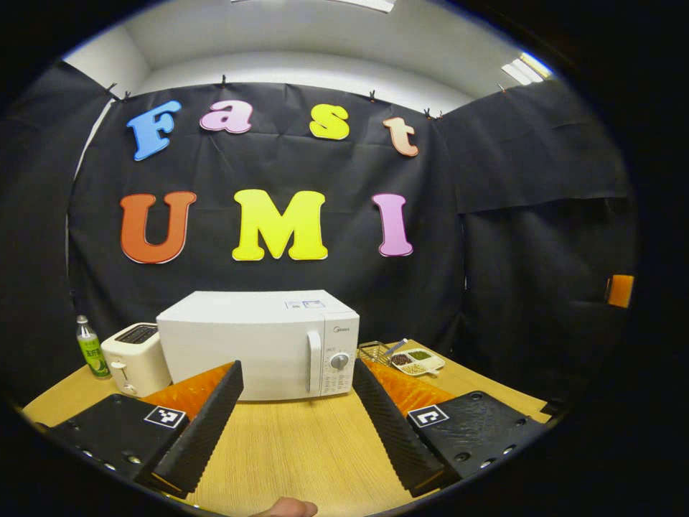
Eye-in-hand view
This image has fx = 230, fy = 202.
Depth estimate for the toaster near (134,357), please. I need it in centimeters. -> 24.6 centimeters, roughly.
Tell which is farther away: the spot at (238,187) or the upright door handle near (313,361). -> The spot at (238,187) is further away.
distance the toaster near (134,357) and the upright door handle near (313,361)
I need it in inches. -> About 13.8 inches.
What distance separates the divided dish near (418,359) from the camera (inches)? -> Maybe 23.8 inches.
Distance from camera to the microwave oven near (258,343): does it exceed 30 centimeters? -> Yes
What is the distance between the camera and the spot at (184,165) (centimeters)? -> Close to 60.8 centimeters.
